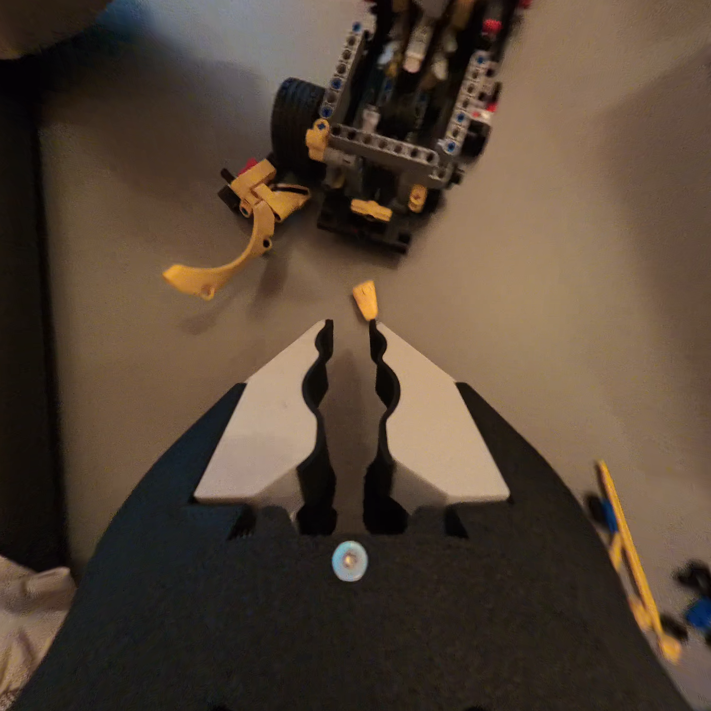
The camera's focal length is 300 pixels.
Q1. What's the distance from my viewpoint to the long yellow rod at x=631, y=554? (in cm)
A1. roughly 15.8 centimeters

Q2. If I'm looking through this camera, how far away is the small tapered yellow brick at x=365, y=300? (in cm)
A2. roughly 18.0 centimeters

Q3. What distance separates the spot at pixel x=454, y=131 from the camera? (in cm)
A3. roughly 14.8 centimeters

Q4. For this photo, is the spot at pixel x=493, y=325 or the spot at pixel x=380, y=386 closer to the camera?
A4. the spot at pixel x=380, y=386

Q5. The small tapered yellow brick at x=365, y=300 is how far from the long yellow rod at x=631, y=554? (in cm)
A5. roughly 19.8 centimeters

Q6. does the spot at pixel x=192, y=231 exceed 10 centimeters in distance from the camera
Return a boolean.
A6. true

